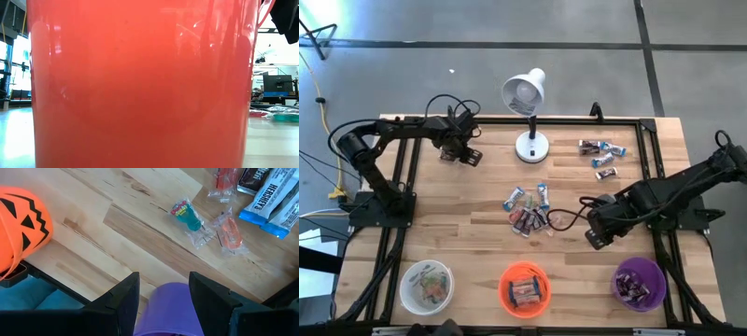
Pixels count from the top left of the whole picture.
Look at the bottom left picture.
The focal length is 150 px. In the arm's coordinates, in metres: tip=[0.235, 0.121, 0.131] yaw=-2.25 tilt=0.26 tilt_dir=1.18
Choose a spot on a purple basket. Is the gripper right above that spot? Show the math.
Purple basket: at (170, 307)
Spot straight below the gripper: (182, 226)
Offset right in the picture ≈ -0.003 m
Offset up in the picture ≈ -0.099 m
Picture right, in the arm's axes = (cos(yaw), sin(yaw)) = (cos(-2.25), sin(-2.25)) = (-0.628, -0.778)
Picture up, in the arm's axes = (-sin(yaw), cos(yaw)) = (0.778, -0.628)
Move = offset right * picture right + offset up * picture up = -0.003 * (-0.628, -0.778) + (-0.099) * (0.778, -0.628) = (-0.075, 0.065) m
New position = tip + move = (0.235, 0.121) + (-0.075, 0.065) = (0.160, 0.186) m
Length of the move = sqrt((-0.075)^2 + 0.065^2) = 0.099 m
Lined up (within 0.02 m)? 0.099 >= 0.02, so no
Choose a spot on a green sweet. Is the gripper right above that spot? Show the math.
Green sweet: at (190, 219)
Spot straight below the gripper: (182, 226)
Offset right in the picture ≈ 0.011 m
Offset up in the picture ≈ 0.013 m
Picture right, in the arm's axes = (cos(yaw), sin(yaw)) = (cos(-2.25), sin(-2.25)) = (-0.628, -0.778)
Picture up, in the arm's axes = (-sin(yaw), cos(yaw)) = (0.778, -0.628)
Move = offset right * picture right + offset up * picture up = 0.011 * (-0.628, -0.778) + 0.013 * (0.778, -0.628) = (0.003, -0.017) m
New position = tip + move = (0.235, 0.121) + (0.003, -0.017) = (0.238, 0.104) m
Length of the move = sqrt(0.003^2 + (-0.017)^2) = 0.017 m
Lined up (within 0.02 m)? 0.017 < 0.02, so yes
